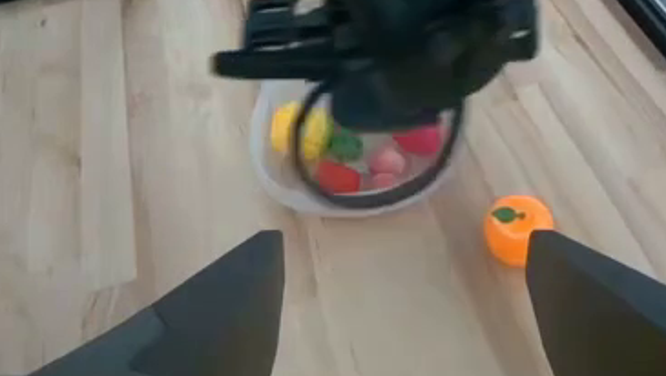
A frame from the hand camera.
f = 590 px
Does the orange fruit seen at 513,227 appear deeper in the image than the point at 582,340? Reply YES or NO.
=> YES.
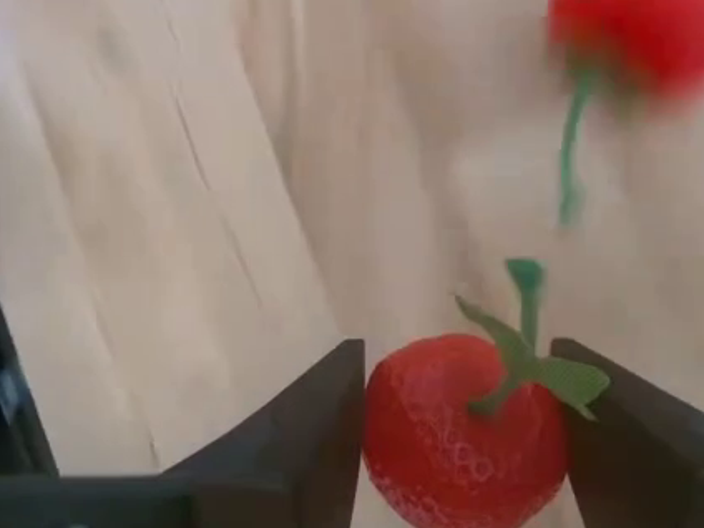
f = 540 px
Does the point at 543,15 appear deeper in the image than the held strawberry seen at 464,437? Reply YES or NO.
=> YES.
